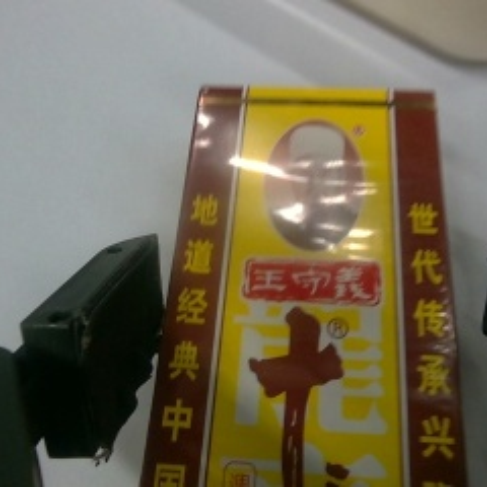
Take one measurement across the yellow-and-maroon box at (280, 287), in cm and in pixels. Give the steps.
True size ≈ 5.8 cm
Opposite edges: (169, 287), (449, 287)
Size in pixels = 449 − 169 = 280 px
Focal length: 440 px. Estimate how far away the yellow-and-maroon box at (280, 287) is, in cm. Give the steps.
Distance from the camera = focal length × true size / size in pixels = 440 × 5.8 / 280 = 9.1 cm
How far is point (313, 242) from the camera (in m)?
0.094
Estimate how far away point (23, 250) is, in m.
0.122
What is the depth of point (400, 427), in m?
0.080
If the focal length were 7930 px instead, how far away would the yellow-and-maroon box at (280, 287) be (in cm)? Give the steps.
Distance from the camera = focal length × true size / size in pixels = 7930 × 5.8 / 280 = 164.3 cm
